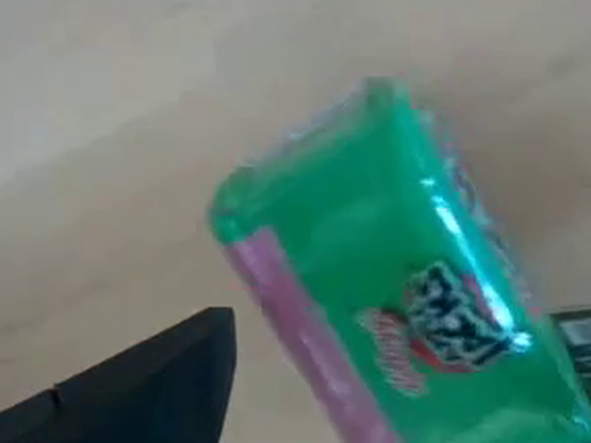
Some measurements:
**What's the camera depth reading for point [511, 359]?
A. 218 mm B. 102 mm**
B

**In this picture, how far from the camera is point [452, 137]?
A. 219 mm B. 451 mm**
A

**what is distance of point [153, 132] to the camera
A. 118 mm B. 59 mm C. 236 mm**
C

**From the camera's point of view, is point [241, 273] more than 60 mm away?
A. No B. Yes**
B

